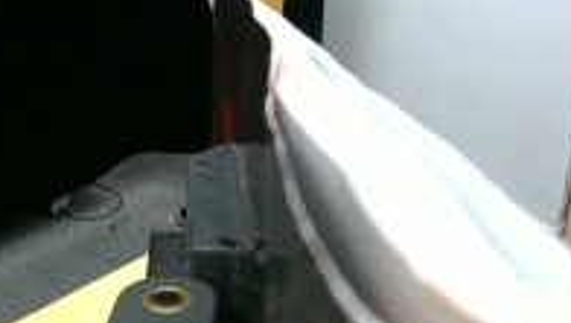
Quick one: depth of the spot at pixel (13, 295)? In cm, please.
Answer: Roughly 148.9 cm.
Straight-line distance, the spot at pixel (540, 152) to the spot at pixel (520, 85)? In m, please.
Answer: Roughly 0.164 m.
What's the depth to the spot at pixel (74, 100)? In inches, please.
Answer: Roughly 61.6 in.
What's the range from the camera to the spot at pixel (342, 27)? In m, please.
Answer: Roughly 1.799 m.
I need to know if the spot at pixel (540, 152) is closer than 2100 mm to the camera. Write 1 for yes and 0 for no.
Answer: 1
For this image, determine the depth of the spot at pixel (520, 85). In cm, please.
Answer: Roughly 152.8 cm.
